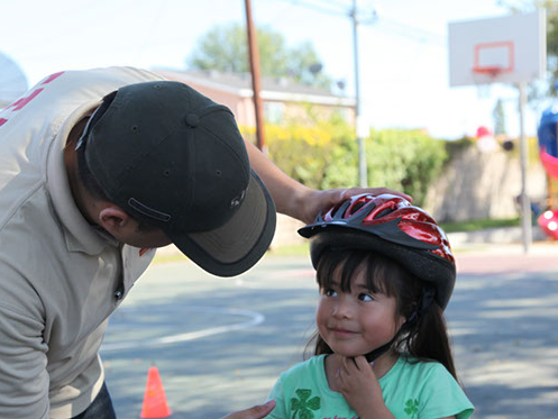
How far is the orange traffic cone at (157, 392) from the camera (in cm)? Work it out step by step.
Edge pixels: (156, 366), (147, 418)
Actual size ≈ 39.8 cm
Size in pixels = √((156 − 147)² + (418 − 366)²) = 53 px
Focal length ≈ 770 px
Distance from the camera = focal length × actual size ÷ size in pixels = 770 × 39.8 ÷ 53 = 578.2 cm
